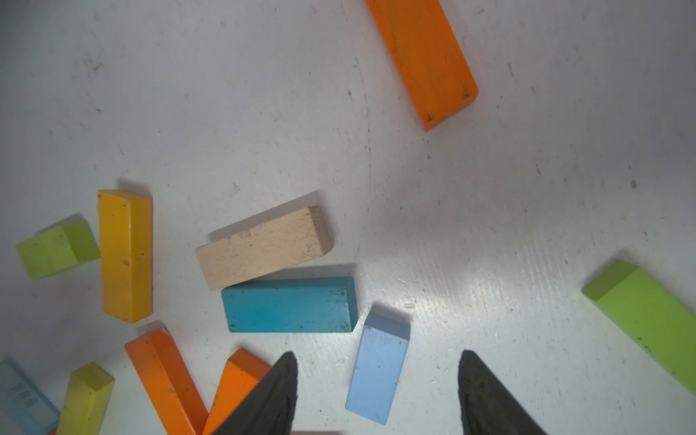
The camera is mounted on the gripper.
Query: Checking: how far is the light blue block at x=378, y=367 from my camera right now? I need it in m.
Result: Somewhere near 0.143 m.
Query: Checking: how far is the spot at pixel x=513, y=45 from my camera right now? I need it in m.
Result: Somewhere near 0.115 m.
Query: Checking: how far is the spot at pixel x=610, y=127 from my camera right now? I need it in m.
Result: Somewhere near 0.113 m.
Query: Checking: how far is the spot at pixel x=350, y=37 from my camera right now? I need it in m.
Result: Somewhere near 0.129 m.
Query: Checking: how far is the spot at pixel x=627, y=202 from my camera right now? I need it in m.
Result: Somewhere near 0.116 m.
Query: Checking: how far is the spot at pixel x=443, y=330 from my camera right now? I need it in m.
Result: Somewhere near 0.145 m.
